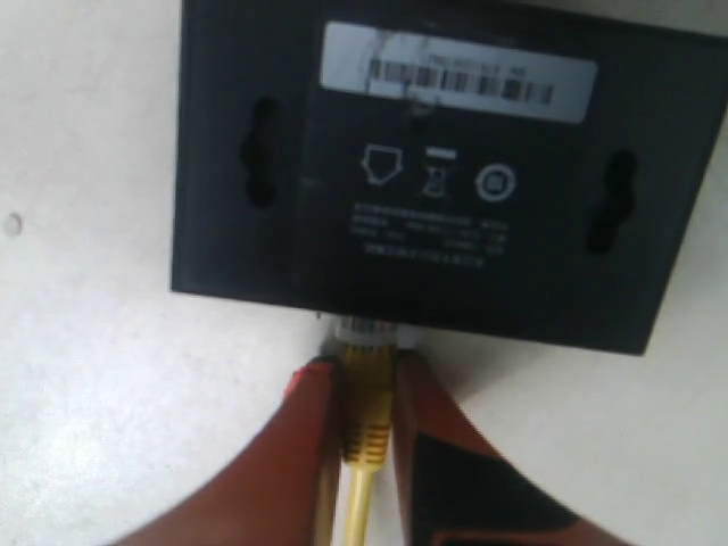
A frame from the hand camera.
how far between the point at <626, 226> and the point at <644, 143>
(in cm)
1.3
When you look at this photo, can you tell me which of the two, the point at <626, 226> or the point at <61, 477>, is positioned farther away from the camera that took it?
point at <61, 477>
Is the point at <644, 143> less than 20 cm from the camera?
Yep
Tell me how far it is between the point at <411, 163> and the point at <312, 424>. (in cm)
4.3
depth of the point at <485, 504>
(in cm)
6.8
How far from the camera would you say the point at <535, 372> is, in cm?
12.4
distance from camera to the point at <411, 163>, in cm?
8.6
